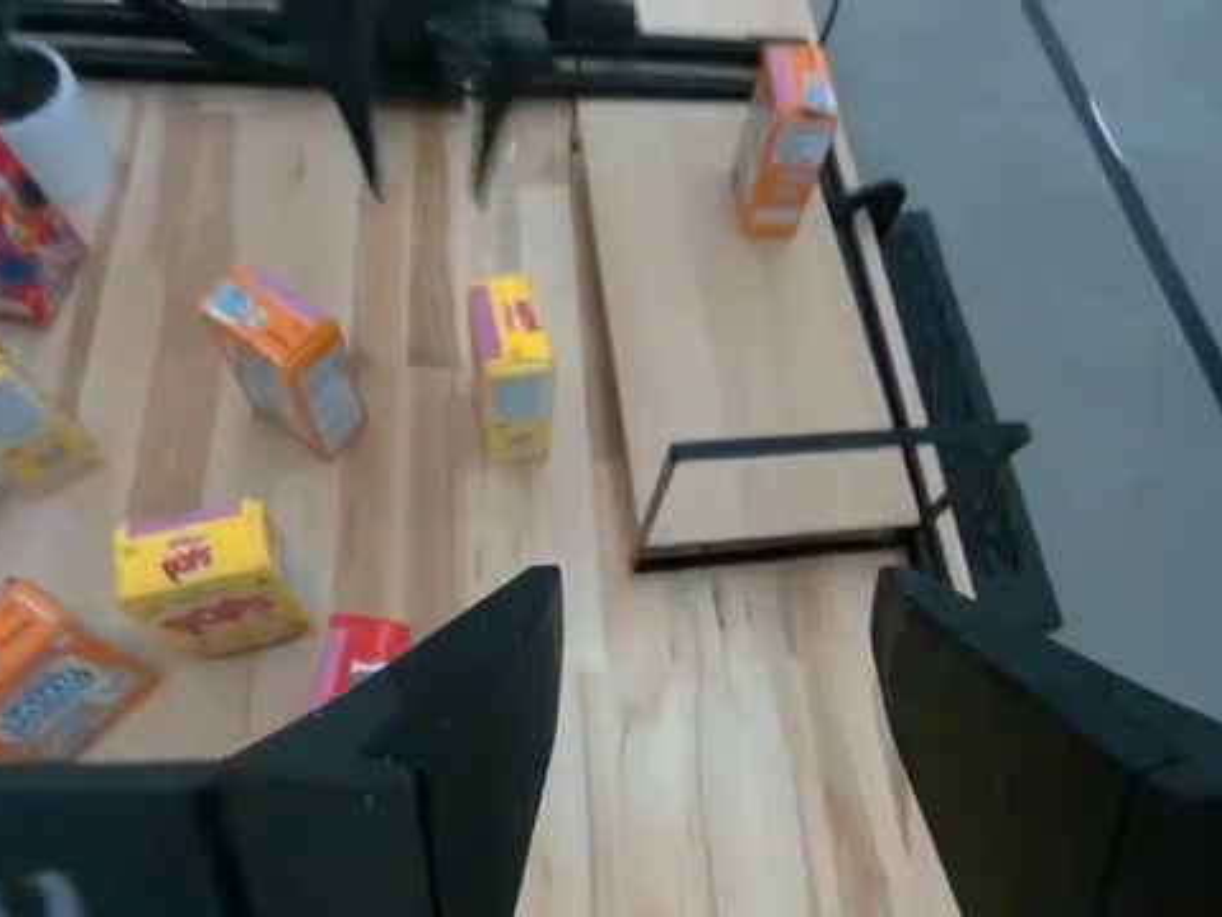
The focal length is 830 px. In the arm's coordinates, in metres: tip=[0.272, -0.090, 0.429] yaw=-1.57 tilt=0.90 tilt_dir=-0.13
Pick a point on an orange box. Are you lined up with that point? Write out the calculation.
Orange box: at (8, 689)
Where the gripper would land if lowered vertically: (548, 871)
Error right in the image ≈ -0.261 m
Error up in the image ≈ 0.065 m
Image right, in the arm's axes = (cos(yaw), sin(yaw)) = (cos(-1.57), sin(-1.57)) = (0.001, -1.000)
Image up, in the arm's axes = (-sin(yaw), cos(yaw)) = (1.000, 0.001)
Move = error right × image right + error up × image up = -0.261 × (0.001, -1.000) + 0.065 × (1.000, 0.001) = (0.065, 0.261) m
Goal = tip + move = (0.272, -0.090) + (0.065, 0.261) = (0.337, 0.171) m
Length of the move = √(0.065² + 0.261²) = 0.269 m
Lined up (within 0.02 m)? 0.269 ≥ 0.02, so no
